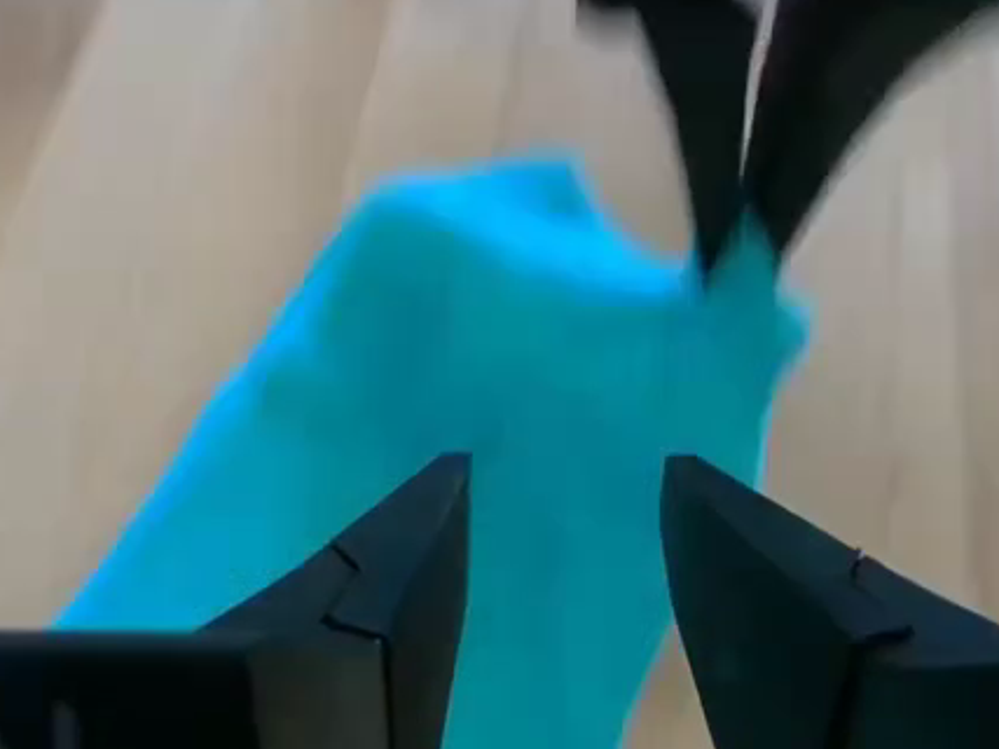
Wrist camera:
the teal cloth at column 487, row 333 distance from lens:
241 millimetres.
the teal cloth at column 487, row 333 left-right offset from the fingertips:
14 millimetres to the left.
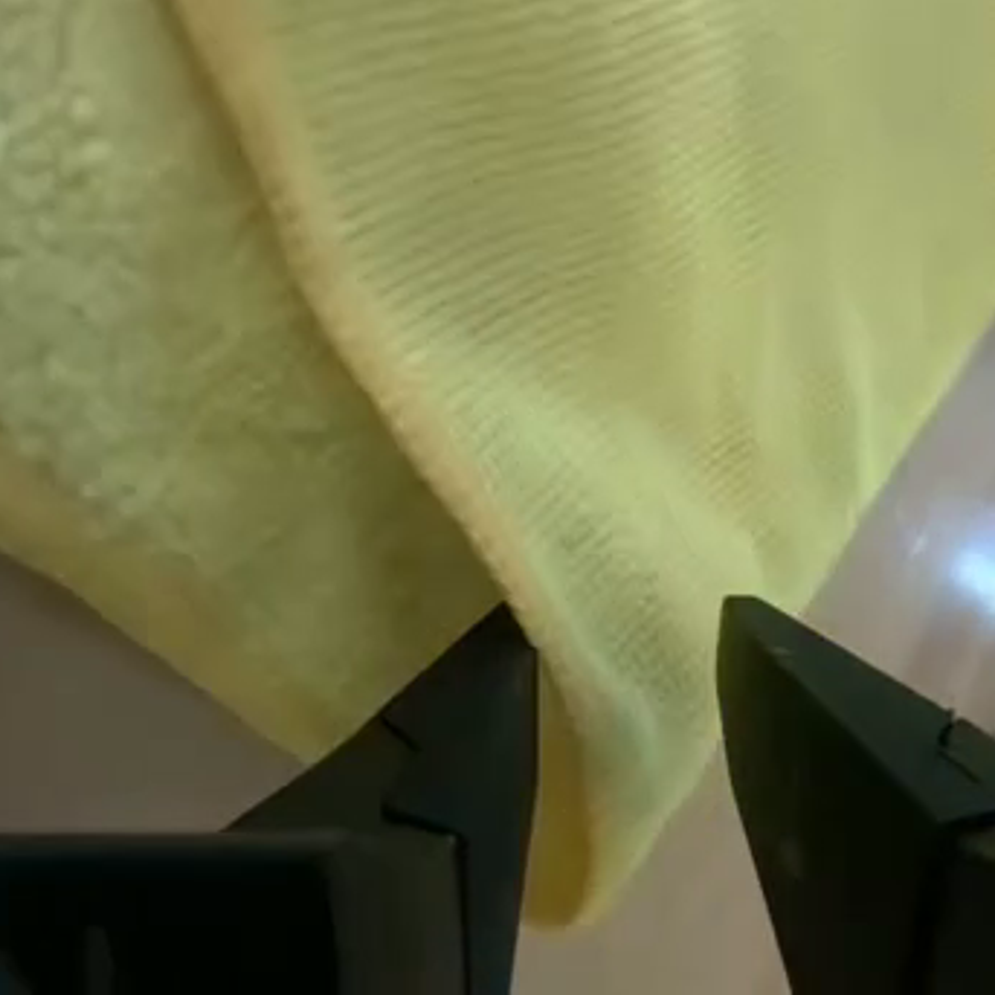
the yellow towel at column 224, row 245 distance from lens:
76 millimetres.
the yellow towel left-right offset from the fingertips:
35 millimetres to the left.
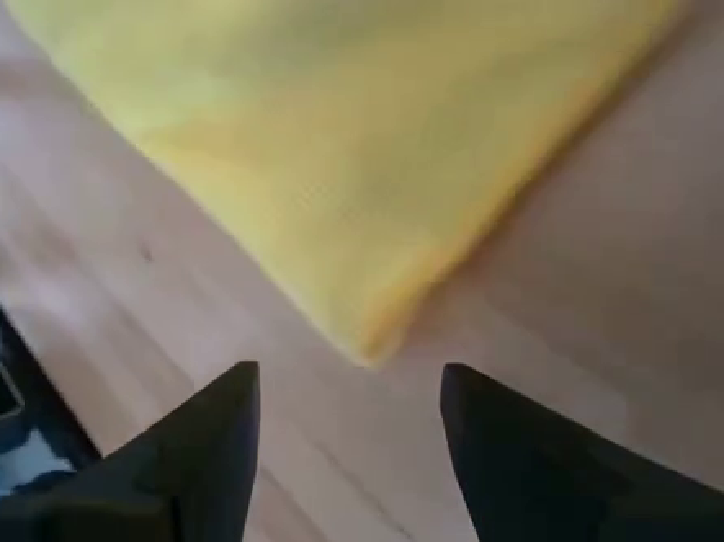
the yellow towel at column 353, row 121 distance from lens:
125 millimetres.
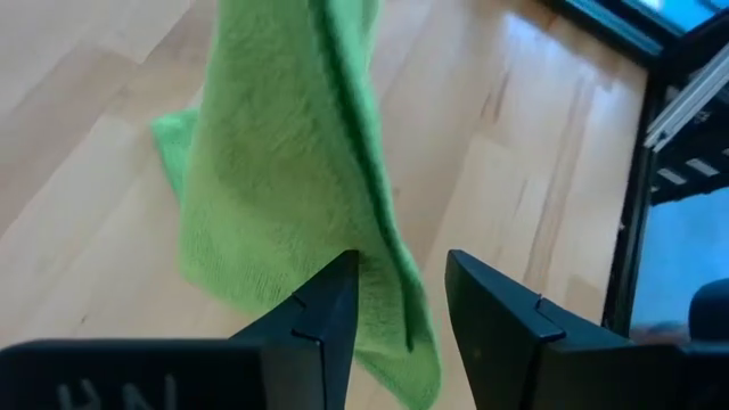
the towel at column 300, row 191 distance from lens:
128 millimetres.
